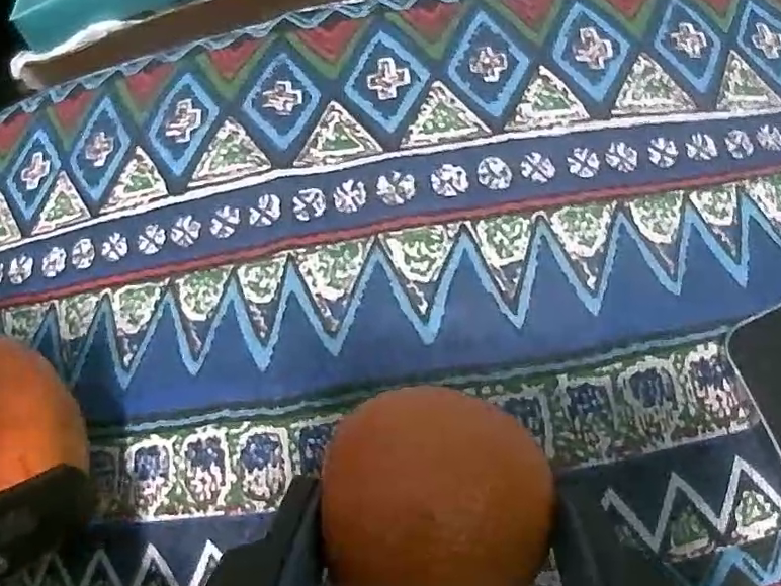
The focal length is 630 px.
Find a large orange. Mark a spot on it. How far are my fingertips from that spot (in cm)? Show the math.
Where the fingertips would meet: at (443, 512), depth ≈ 12.9 cm
Large orange: at (440, 491), depth ≈ 9.7 cm
Forward = object depth - fingertip depth = 9.7 - 12.9 = -3.2 cm
Right of the fingertips ≈ -0.1 cm
Down from the fingertips ≈ -1.3 cm
Total distance = √(forward² + right² + down²) = √((-3.2)² + (-0.1)² + (-1.3)²) = 3.5 cm
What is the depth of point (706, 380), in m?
0.158
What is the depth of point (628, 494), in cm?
14.9
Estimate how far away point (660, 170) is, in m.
0.184
